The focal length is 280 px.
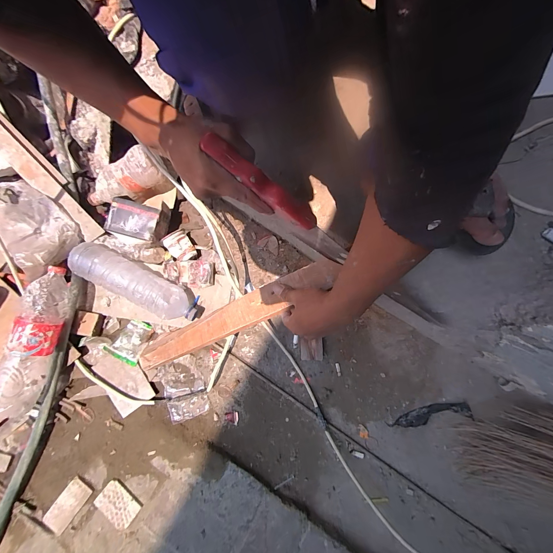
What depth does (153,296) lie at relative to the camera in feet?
2.092

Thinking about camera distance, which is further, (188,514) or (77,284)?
(77,284)

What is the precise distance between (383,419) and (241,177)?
647 millimetres

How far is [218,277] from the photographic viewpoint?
73.4 centimetres

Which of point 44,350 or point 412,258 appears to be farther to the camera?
point 44,350

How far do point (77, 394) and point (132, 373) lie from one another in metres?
0.136

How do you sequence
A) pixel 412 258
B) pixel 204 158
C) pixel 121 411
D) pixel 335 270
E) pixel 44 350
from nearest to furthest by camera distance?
1. pixel 412 258
2. pixel 204 158
3. pixel 335 270
4. pixel 44 350
5. pixel 121 411

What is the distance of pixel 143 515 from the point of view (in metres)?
0.619

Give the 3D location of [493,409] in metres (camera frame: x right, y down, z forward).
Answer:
(0.521, 0.319, 0.664)

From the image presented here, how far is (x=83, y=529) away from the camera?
24.32 inches

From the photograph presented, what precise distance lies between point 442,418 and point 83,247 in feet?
3.104

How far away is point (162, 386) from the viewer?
695 mm

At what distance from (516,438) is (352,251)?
561mm

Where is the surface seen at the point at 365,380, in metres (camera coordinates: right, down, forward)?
(0.220, 0.259, 0.686)

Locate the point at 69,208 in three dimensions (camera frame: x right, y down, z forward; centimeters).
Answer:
(-50.0, -16.4, 66.5)

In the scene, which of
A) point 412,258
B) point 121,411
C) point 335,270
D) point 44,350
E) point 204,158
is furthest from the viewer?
point 121,411

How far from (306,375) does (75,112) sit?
0.857 m

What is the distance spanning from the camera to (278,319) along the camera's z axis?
726 mm

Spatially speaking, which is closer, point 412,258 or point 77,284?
point 412,258

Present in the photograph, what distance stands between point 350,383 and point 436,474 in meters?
0.271

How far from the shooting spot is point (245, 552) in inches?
23.24

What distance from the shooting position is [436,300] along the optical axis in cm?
47.5

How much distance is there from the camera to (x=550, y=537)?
60.5 cm
